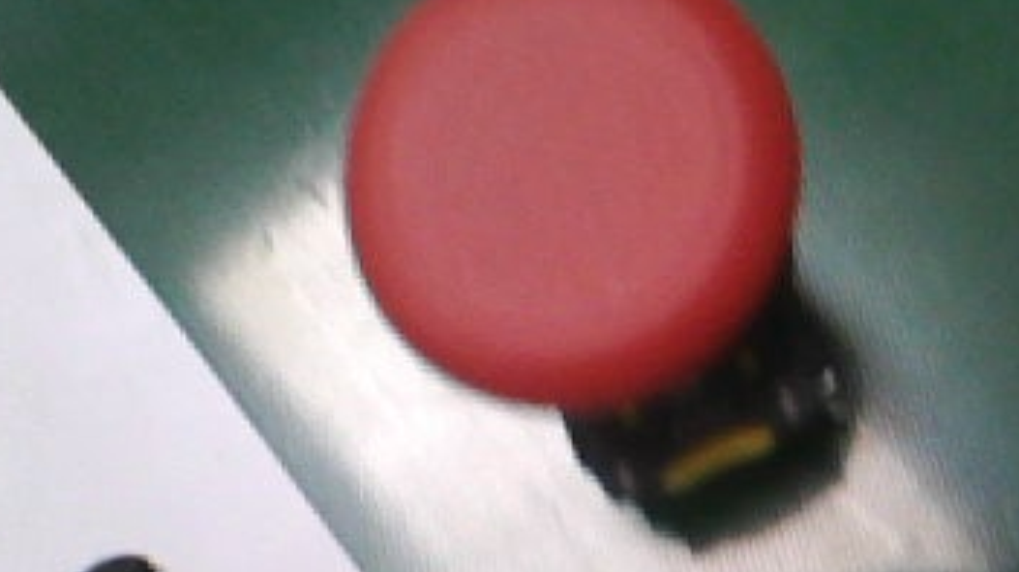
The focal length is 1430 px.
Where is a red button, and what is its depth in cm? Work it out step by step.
Position in the image: (576, 137)
Opposite edges: (351, 135), (795, 209)
Span in the image = √((795 − 351)² + (209 − 135)²) = 450 px
Actual span ≈ 3.6 cm
Distance = focal length × actual span / span in the image = 1430 × 3.6 / 450 = 11.4 cm
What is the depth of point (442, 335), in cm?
11.1
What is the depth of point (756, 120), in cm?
11.0
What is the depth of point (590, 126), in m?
0.111
